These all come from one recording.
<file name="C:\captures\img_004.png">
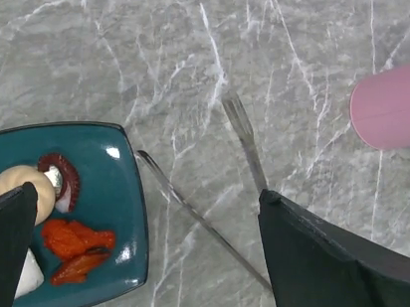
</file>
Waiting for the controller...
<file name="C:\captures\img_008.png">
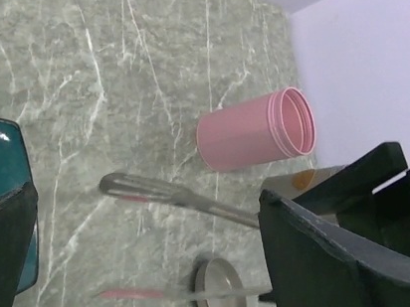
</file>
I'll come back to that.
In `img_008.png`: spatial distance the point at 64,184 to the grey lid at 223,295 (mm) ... 317
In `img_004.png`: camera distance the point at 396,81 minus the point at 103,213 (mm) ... 91
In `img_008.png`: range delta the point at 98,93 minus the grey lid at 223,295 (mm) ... -109
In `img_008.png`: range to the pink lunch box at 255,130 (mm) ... 579
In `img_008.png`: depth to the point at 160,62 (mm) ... 613
